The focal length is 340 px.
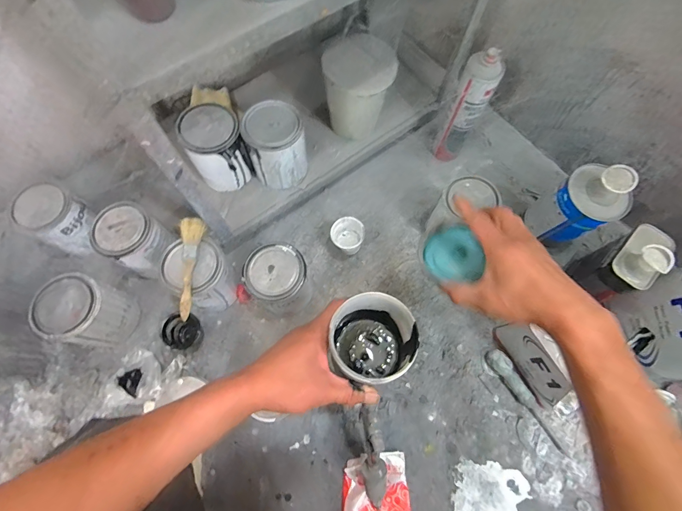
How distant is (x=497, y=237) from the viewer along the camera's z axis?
37.4 cm

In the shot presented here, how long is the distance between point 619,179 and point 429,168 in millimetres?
378

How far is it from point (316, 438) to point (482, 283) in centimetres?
43.5

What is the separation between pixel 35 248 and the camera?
719 mm

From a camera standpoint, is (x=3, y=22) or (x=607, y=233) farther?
(x=607, y=233)

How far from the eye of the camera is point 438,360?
0.664 m

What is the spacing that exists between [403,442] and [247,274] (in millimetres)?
406

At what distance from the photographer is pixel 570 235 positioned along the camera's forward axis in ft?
2.018

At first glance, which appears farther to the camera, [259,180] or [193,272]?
[259,180]

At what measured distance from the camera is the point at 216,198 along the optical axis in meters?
0.679

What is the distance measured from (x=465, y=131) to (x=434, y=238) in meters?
0.366

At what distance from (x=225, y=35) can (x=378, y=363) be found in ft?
1.323

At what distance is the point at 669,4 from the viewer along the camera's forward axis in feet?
1.561

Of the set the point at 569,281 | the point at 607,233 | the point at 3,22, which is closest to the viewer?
the point at 569,281

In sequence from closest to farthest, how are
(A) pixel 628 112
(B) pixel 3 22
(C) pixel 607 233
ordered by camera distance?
(B) pixel 3 22 → (A) pixel 628 112 → (C) pixel 607 233

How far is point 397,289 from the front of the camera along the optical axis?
709 mm

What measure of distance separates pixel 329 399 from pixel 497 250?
9.25 inches

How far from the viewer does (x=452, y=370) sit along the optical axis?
65.9 cm

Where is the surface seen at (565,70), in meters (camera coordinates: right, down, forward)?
(0.415, -0.342, 0.636)

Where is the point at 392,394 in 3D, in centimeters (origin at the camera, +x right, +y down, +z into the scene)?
(9.7, 26.0, 64.4)

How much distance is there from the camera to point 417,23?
2.681 feet

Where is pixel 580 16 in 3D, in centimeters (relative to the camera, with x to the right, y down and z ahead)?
(39.4, -39.3, 56.6)
